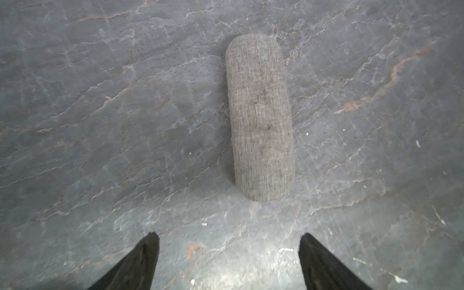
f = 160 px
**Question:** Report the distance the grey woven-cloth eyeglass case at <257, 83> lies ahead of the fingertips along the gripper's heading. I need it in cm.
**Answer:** approximately 10.4 centimeters

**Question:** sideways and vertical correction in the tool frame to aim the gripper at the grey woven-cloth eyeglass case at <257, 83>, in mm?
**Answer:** 26 millimeters to the right, 68 millimeters up

